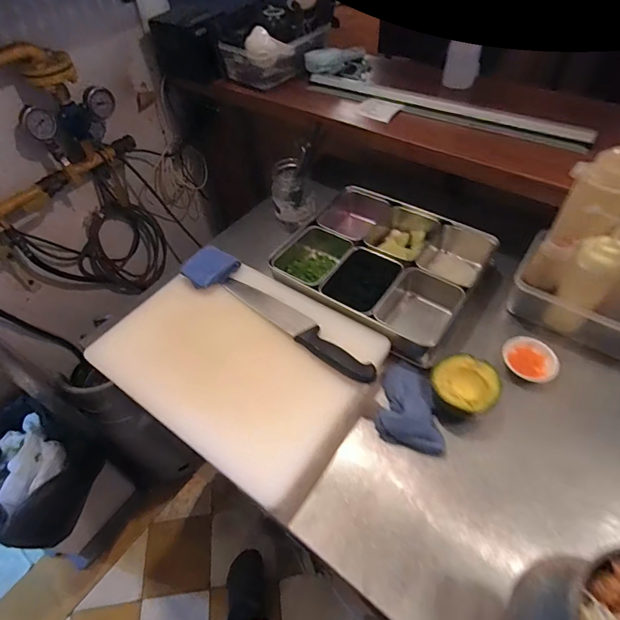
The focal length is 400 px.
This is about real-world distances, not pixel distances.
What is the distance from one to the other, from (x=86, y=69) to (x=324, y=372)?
0.927 m

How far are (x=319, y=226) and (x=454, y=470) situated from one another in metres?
0.475

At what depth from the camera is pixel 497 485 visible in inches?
20.95

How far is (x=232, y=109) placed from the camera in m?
1.243

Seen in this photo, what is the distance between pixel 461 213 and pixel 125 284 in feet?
3.350

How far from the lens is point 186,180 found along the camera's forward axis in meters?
1.251

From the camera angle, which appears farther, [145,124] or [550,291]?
[145,124]

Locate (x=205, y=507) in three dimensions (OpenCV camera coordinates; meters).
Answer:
(-0.345, 0.649, 1.305)

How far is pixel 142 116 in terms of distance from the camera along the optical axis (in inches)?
42.65

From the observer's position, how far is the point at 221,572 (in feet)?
3.877

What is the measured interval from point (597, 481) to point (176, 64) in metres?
1.235

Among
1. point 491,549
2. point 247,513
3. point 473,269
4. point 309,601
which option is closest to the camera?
point 491,549

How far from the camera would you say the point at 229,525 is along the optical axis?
1.243 meters

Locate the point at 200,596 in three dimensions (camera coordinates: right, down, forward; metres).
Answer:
(-0.316, 0.825, 1.140)

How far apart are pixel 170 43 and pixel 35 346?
0.892m

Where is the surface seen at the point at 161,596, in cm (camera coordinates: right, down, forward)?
(-43.4, 83.7, 115.5)

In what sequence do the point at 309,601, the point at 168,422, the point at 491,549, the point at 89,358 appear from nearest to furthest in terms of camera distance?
1. the point at 491,549
2. the point at 168,422
3. the point at 89,358
4. the point at 309,601

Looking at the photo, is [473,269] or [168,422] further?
[473,269]

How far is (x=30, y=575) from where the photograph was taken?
1.177 meters

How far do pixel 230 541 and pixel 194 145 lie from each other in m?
1.216

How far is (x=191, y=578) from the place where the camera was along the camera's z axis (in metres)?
1.176

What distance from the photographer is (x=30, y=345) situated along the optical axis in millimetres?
1116

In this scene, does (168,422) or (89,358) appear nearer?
(168,422)
